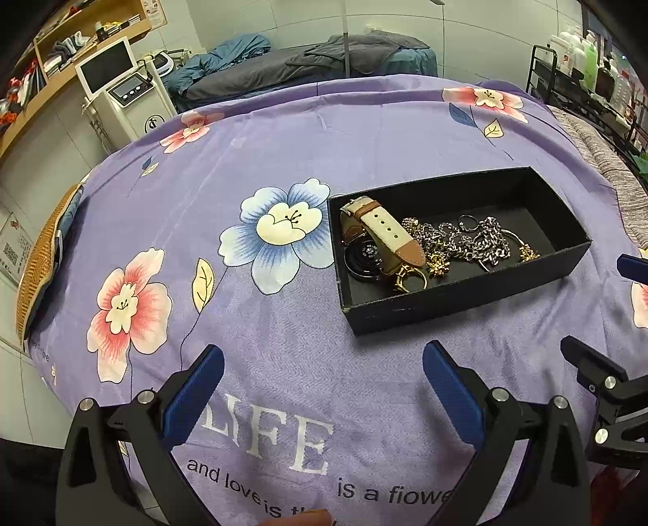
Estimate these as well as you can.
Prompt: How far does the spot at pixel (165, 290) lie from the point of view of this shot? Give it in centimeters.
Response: 21.3 cm.

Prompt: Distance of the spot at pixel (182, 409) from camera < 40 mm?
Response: No.

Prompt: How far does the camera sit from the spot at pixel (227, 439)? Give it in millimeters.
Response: 136 mm.

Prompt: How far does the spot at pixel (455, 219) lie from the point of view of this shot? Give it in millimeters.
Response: 191 mm.

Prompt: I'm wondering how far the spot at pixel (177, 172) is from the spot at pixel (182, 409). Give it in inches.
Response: 16.2 in.

